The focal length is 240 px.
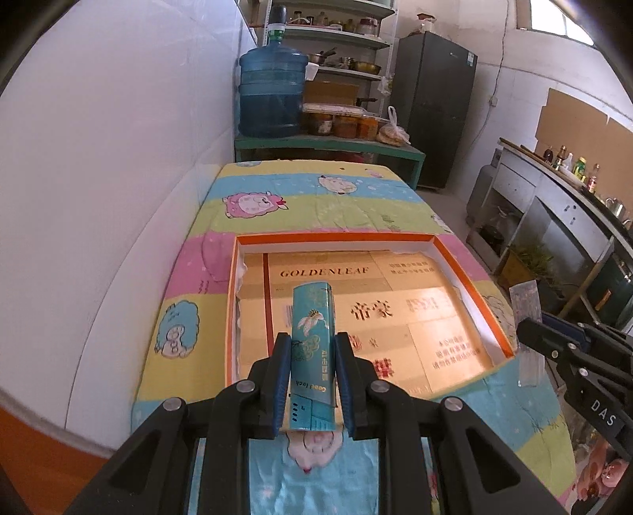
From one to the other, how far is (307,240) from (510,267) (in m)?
1.318

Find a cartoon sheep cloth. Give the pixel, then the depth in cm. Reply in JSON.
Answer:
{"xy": [317, 198], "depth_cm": 46.3}

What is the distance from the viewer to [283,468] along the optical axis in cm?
14.6

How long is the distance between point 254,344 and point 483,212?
1599 mm

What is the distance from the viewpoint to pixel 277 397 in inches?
2.89

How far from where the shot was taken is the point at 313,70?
36.36 inches

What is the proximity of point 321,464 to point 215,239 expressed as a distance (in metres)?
0.320

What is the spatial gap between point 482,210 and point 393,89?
4.277 ft

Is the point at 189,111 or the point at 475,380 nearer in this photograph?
the point at 475,380

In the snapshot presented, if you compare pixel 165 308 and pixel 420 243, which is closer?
pixel 165 308

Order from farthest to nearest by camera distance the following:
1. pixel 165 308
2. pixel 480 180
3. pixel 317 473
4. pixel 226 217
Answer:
pixel 480 180
pixel 226 217
pixel 165 308
pixel 317 473

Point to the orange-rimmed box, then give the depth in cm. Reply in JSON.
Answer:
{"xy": [334, 237], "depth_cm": 32.4}

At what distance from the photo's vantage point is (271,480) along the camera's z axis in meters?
0.138

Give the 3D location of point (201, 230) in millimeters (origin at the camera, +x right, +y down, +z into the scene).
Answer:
(-183, -75, 361)

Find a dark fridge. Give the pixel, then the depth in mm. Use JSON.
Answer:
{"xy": [435, 107], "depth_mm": 1428}

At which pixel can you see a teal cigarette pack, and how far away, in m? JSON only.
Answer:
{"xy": [311, 329], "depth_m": 0.121}

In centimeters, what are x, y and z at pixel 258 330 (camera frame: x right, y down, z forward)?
(-5.5, 5.5, 23.7)

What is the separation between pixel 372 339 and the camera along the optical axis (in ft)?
0.791

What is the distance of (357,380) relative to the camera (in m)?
0.078

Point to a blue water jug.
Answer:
(271, 91)

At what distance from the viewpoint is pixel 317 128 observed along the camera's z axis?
0.866 metres

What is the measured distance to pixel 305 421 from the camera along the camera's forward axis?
3.80 inches
